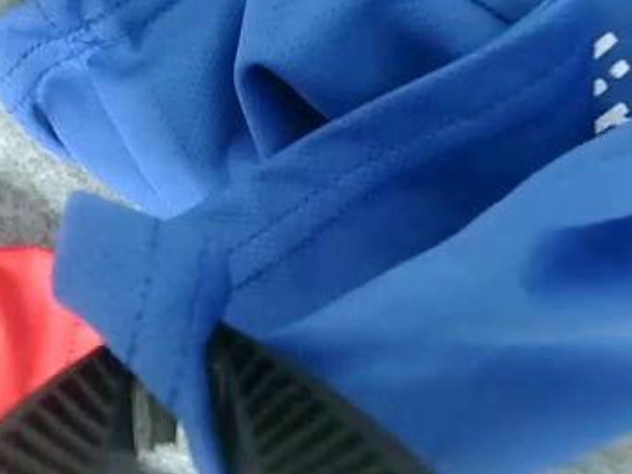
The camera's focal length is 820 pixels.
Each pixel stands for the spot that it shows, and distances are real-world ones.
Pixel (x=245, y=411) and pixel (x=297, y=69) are 67 millimeters apart.
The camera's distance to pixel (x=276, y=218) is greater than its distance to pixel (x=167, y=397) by 36 millimeters.
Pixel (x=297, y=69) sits 148 millimeters from the camera.
